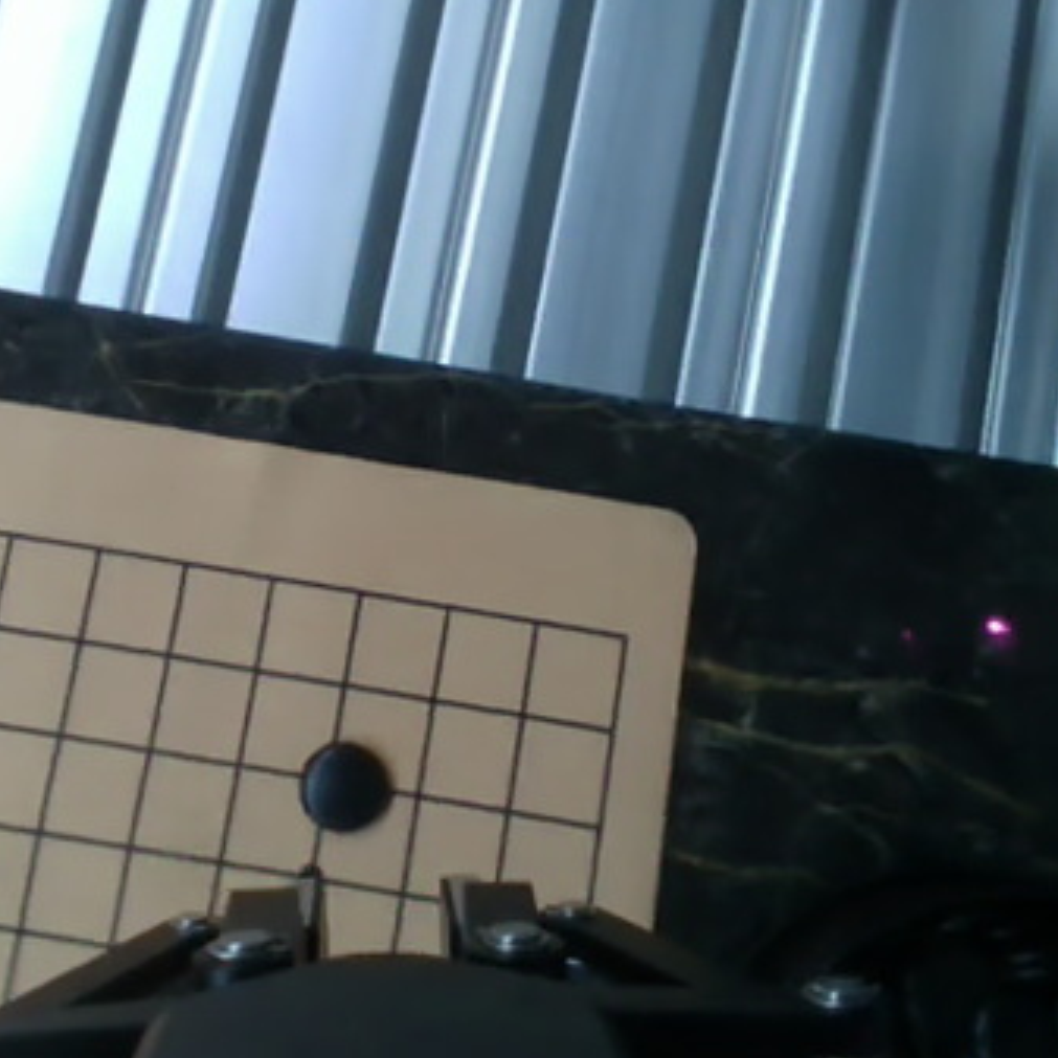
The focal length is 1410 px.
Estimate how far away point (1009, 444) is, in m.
0.364
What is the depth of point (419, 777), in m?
0.351
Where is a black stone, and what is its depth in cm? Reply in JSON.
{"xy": [343, 789], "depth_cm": 34.9}
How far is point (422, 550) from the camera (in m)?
0.360
